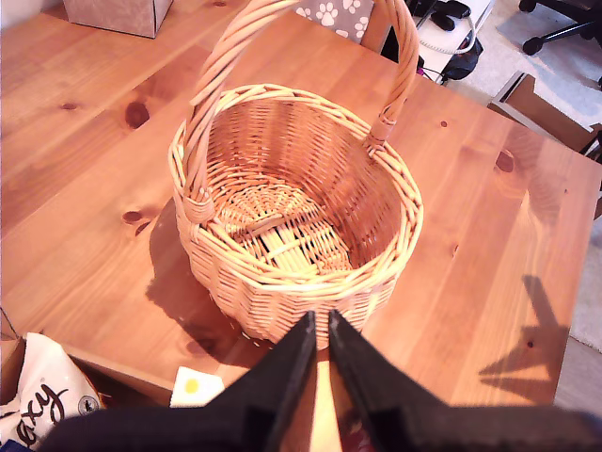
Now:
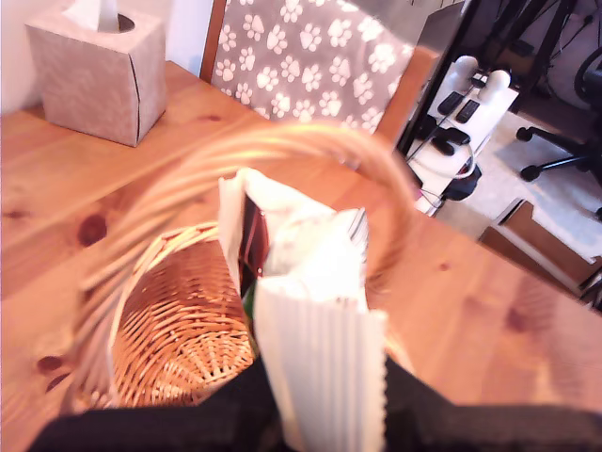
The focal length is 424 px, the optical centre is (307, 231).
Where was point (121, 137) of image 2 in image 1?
[140, 29]
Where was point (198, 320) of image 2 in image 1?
[240, 178]
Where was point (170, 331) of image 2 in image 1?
[221, 187]
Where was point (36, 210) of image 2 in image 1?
[84, 101]
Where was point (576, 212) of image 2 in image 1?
[578, 83]
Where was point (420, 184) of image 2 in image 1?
[422, 62]
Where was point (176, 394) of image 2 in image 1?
[235, 229]
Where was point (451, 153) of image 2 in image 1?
[452, 27]
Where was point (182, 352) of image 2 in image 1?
[233, 202]
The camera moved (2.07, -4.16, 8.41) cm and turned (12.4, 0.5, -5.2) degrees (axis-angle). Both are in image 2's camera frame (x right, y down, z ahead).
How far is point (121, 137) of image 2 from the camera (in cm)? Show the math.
In image 1: (140, 29)
Lens distortion: small
With the camera's turn undone = (140, 29) rotated by (-12.4, -0.5, 5.2) degrees = (162, 119)
Shift in x = 162 - 121 = 41 px
Pixels from centre = 162 - 307 = -145 px
Depth = (focal length · move right - pixels from centre · move ahead) / shift = (424 · 2.07 - (-145) · 8.41) / 41 = (877.68 - (-1219.45)) / 41 = 2097.13 / 41 = 51.1 cm
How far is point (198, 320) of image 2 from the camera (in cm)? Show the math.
In image 1: (240, 178)
Lens distortion: small
With the camera's turn undone = (240, 178) rotated by (-12.4, -0.5, 5.2) degrees = (237, 264)
Shift in y = 264 - 320 = -56 px
Pixels from centre = 264 - 231 = 33 px
Depth = (focal length · move down - pixels from centre · move ahead) / shift = (424 · (-4.16) - 33 · 8.41) / (-56) = (-1763.84 - 277.53) / (-56) = -2041.37 / (-56) = 36.5 cm
